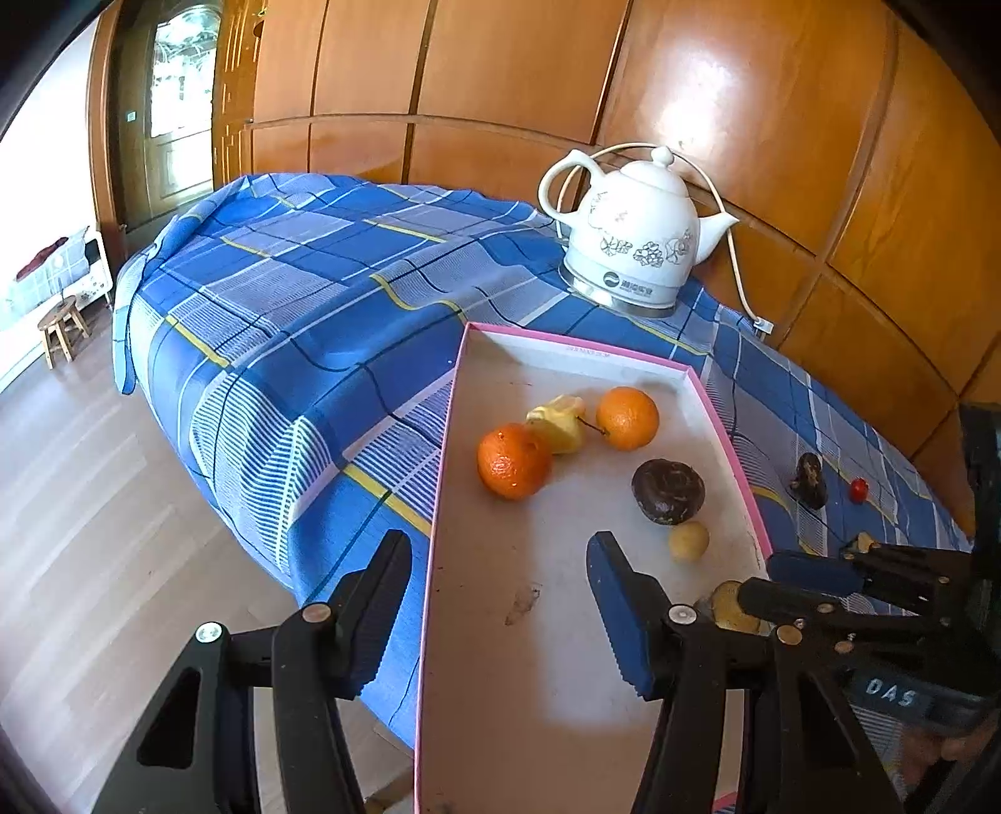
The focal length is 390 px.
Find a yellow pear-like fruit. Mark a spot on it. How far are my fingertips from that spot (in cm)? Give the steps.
Where the fingertips would meet: at (496, 537), depth ≈ 13.1 cm
Yellow pear-like fruit: at (554, 419), depth ≈ 21.4 cm
Forward = object depth − fingertip depth = 21.4 − 13.1 = 8.3 cm
Right of the fingertips ≈ 3.2 cm
Down from the fingertips ≈ -4.4 cm
Distance = √(forward² + right² + down²) = √(8.3² + 3.2² + (-4.4)²) = 9.9 cm
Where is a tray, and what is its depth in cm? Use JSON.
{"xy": [530, 719], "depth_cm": 13.1}
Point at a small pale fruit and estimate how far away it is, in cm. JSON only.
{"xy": [689, 538], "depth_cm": 18.4}
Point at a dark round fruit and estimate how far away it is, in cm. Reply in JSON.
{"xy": [669, 490], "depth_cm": 19.9}
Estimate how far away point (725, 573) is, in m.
0.193
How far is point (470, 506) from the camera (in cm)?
19.9
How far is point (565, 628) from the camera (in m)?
0.163
